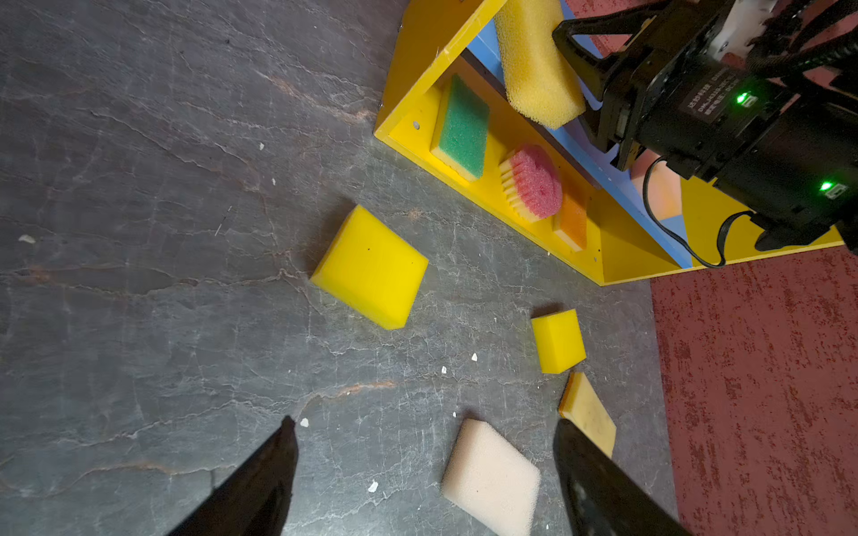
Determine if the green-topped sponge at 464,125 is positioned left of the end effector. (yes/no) no
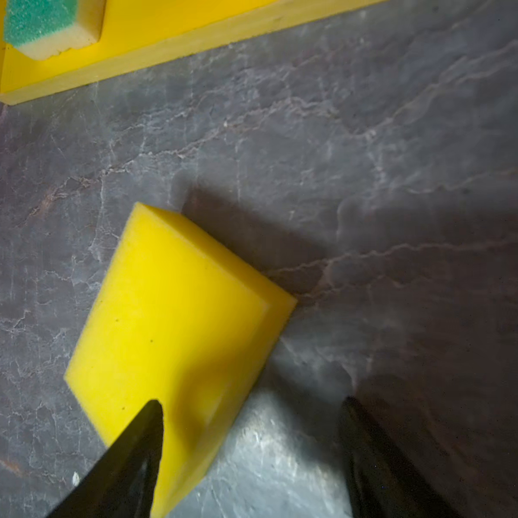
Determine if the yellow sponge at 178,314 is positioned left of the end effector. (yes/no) yes
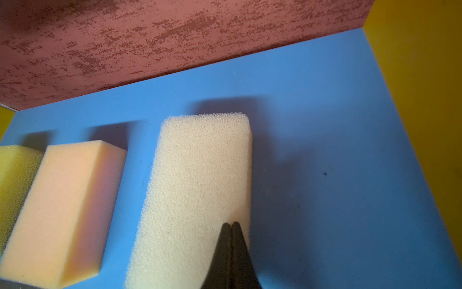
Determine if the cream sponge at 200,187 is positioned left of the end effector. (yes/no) yes
